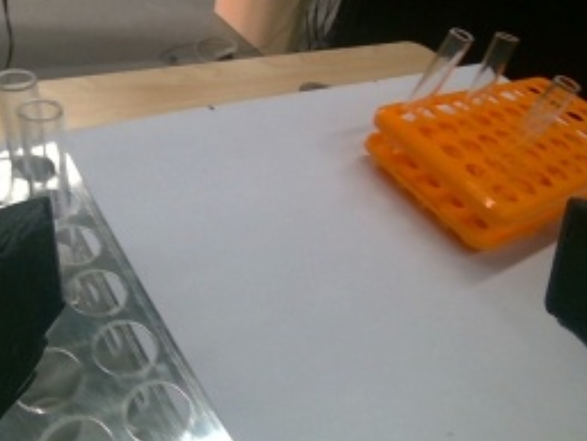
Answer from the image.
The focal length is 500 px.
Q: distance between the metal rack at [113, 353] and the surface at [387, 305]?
About 0.184 metres
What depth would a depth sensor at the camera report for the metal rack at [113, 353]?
About 0.150 metres
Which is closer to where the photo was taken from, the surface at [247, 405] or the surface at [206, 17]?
The surface at [247, 405]
